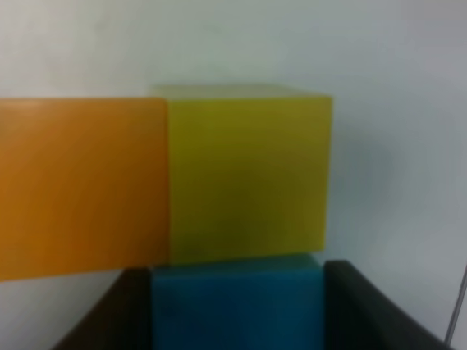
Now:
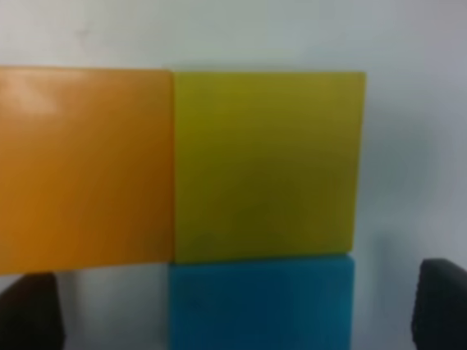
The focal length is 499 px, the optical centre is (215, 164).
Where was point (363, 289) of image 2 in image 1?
hidden
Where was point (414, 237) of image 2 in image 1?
[381, 236]
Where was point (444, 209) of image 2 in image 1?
[410, 212]
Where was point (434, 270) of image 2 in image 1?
on the gripper
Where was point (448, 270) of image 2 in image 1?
on the gripper
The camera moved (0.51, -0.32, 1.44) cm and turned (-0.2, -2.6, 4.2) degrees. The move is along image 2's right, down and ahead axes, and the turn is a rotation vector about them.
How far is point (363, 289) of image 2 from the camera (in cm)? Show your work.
Same point in image 1: hidden, so can't triangulate
Depth by eye ≈ 15.5 cm
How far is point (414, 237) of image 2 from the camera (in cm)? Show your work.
Same point in image 1: (381, 236)
Lens distortion: small
Corrected for the turn = (381, 236) rotated by (0.2, 2.6, -4.2) degrees = (411, 222)
Disparity in y = 222 - 237 = -15 px
Pixels from centre = 222 - 164 = 58 px
Depth = (focal length * move down - pixels from centre * move ahead) / disparity = (499 * (-0.32) - 58 * 1.44) / (-15) = (-159.68 - 83.52) / (-15) = -243.2 / (-15) = 16.2 cm
